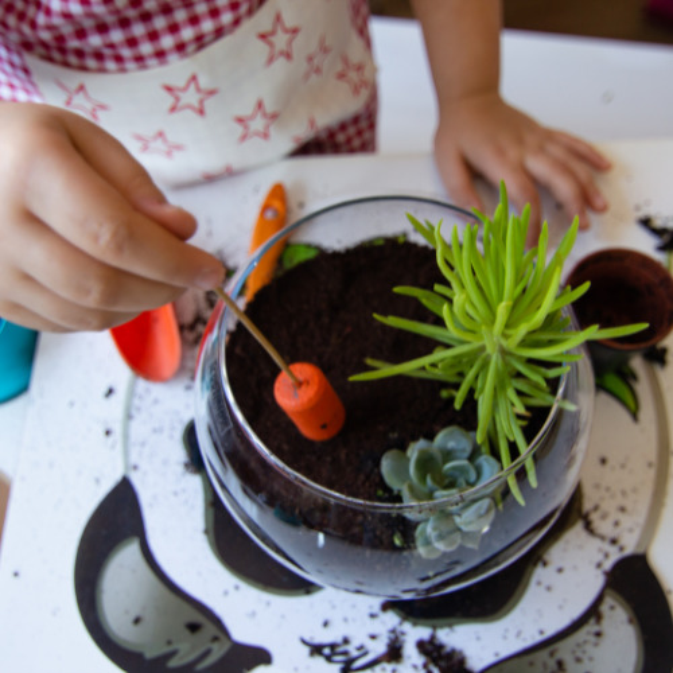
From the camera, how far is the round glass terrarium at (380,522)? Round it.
47 cm
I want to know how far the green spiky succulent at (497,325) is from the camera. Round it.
44 cm
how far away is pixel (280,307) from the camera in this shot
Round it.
54 cm
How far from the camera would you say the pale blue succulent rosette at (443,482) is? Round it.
48 cm
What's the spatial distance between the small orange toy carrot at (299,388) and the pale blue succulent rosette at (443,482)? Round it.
8 cm
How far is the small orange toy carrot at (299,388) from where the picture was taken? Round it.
47 cm
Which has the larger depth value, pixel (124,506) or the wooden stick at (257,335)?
pixel (124,506)
